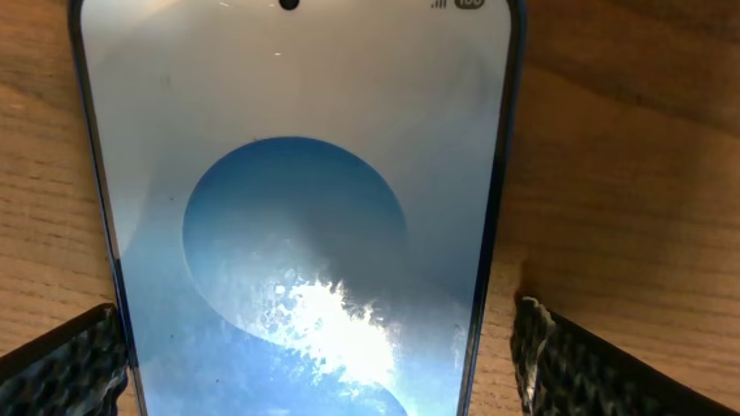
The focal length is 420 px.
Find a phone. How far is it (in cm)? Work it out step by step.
Position in the image: (299, 86)
Endpoints: (99, 190), (500, 190)
Size in the image = 500 - 99 = 401 px
Physical size ≈ 7.9 cm
Distance = focal length * physical size / size in the image = 420 * 7.9 / 401 = 8.3 cm
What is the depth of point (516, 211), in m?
0.086
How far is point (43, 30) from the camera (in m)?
0.078
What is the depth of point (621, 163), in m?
0.082
